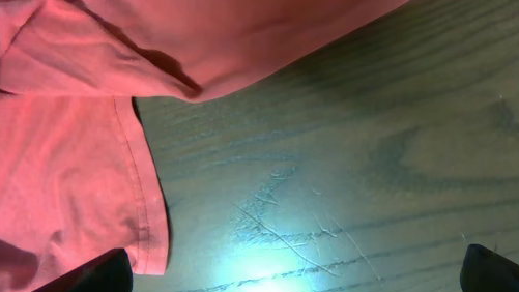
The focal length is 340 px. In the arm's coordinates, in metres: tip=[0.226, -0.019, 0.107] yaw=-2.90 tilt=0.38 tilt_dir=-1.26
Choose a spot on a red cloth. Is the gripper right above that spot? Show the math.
Red cloth: at (90, 35)
Where the gripper would land: (299, 197)
Error right in the image ≈ -0.132 m
Error up in the image ≈ 0.101 m
Image right, in the arm's axes = (cos(yaw), sin(yaw)) = (cos(-2.90), sin(-2.90)) = (-0.971, -0.239)
Image up, in the arm's axes = (-sin(yaw), cos(yaw)) = (0.239, -0.971)
Move = error right · image right + error up · image up = -0.132 · (-0.971, -0.239) + 0.101 · (0.239, -0.971) = (0.152, -0.067) m
New position = tip + move = (0.226, -0.019) + (0.152, -0.067) = (0.378, -0.086) m
Distance to move = √(0.152² + (-0.067)²) = 0.166 m
Lined up (within 0.02 m)? 0.166 ≥ 0.02, so no
